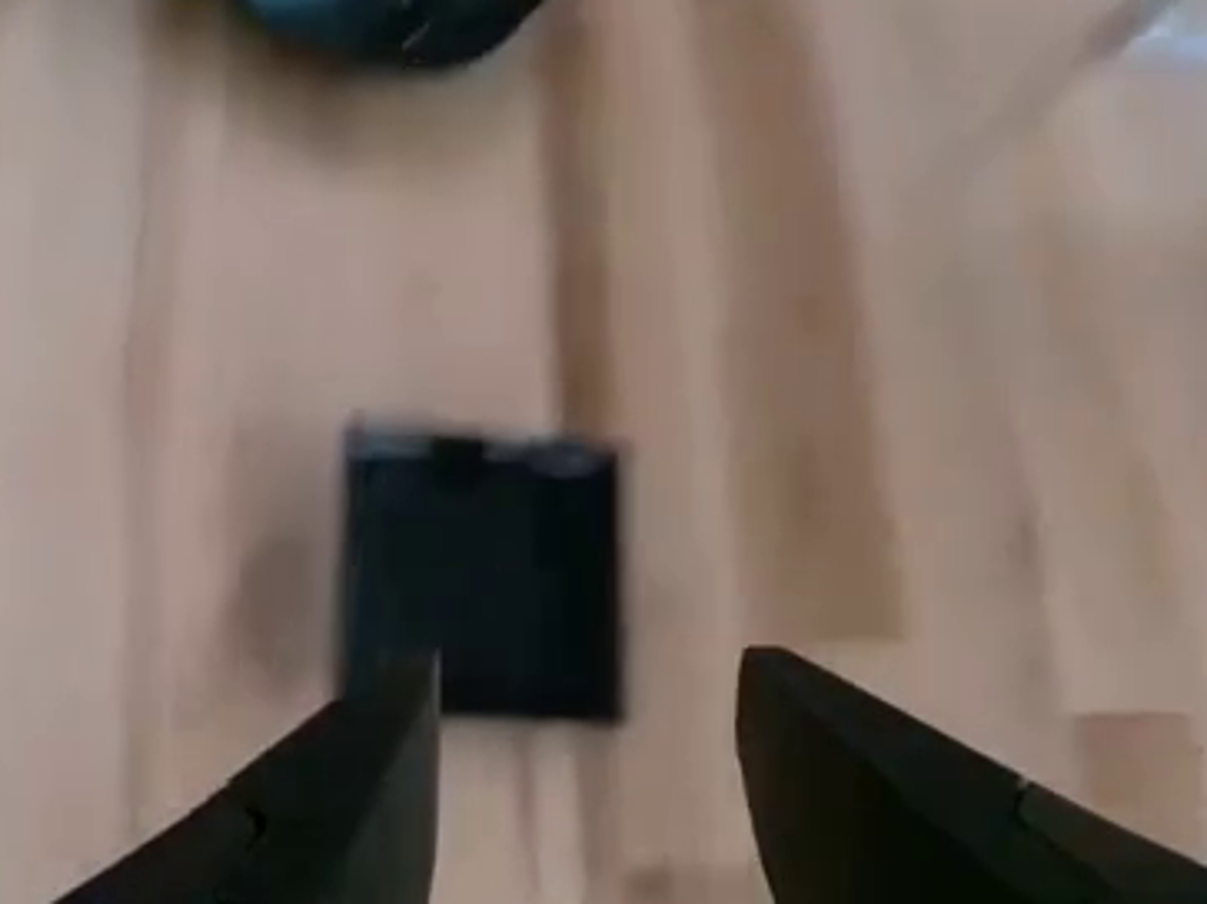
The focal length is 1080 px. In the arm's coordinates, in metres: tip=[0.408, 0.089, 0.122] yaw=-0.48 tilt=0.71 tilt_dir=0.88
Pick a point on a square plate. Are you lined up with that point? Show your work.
Square plate: at (483, 569)
Spot straight below the gripper: (441, 784)
Error right in the image ≈ 0.006 m
Error up in the image ≈ 0.044 m
Image right, in the arm's axes = (cos(yaw), sin(yaw)) = (cos(-0.48), sin(-0.48)) = (0.887, -0.462)
Image up, in the arm's axes = (-sin(yaw), cos(yaw)) = (0.462, 0.887)
Move = error right × image right + error up × image up = 0.006 × (0.887, -0.462) + 0.044 × (0.462, 0.887) = (0.026, 0.036) m
Goal = tip + move = (0.408, 0.089) + (0.026, 0.036) = (0.434, 0.125) m
Length of the move = √(0.026² + 0.036²) = 0.044 m
Lined up (within 0.02 m)? 0.044 ≥ 0.02, so no
